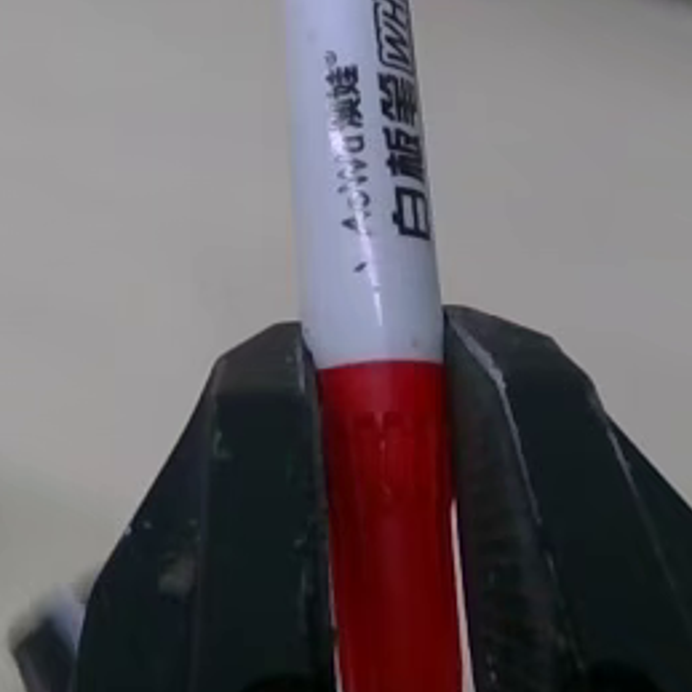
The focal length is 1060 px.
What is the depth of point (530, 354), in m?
0.084
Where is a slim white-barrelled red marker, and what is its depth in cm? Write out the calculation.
Location: (359, 172)
Endpoints: (294, 181), (425, 170)
Size in pixels = √((425 − 294)² + (181 − 170)²) = 131 px
Actual size ≈ 1.3 cm
Distance from the camera = focal length × actual size ÷ size in pixels = 1060 × 1.3 ÷ 131 = 10.5 cm
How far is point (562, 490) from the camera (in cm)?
6.9
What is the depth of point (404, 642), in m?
0.088
